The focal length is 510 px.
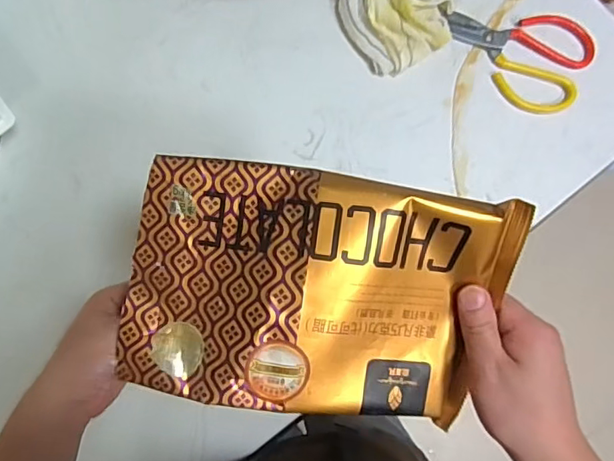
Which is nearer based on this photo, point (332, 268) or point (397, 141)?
point (332, 268)

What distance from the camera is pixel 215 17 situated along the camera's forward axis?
67.1 cm

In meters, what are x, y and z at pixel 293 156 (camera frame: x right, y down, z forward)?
(-0.021, -0.093, 0.657)

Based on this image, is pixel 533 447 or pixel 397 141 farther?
pixel 397 141

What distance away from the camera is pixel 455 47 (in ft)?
2.234

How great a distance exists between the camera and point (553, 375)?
385 mm

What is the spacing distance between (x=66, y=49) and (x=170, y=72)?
146 millimetres

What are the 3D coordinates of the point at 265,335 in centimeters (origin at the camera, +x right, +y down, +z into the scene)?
(-3.2, 7.4, 36.2)

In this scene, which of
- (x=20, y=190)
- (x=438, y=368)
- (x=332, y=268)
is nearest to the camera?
(x=332, y=268)

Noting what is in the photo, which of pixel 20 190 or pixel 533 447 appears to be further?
pixel 20 190

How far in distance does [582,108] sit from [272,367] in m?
0.538

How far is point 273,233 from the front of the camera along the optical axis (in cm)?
37.5

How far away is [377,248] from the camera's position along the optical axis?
372 millimetres

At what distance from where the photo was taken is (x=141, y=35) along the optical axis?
656mm

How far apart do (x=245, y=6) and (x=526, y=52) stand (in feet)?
1.161

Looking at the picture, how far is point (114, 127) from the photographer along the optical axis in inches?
24.83

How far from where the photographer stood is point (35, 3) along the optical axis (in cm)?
65.5

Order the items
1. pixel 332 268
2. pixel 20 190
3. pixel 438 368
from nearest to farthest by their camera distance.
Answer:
pixel 332 268 → pixel 438 368 → pixel 20 190

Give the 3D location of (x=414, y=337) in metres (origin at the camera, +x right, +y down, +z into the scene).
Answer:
(0.076, 0.080, 0.401)

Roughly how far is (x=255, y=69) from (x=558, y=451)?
517 mm

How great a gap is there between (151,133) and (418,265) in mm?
405

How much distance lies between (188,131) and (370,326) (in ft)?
1.272

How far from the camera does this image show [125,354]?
36.3 centimetres
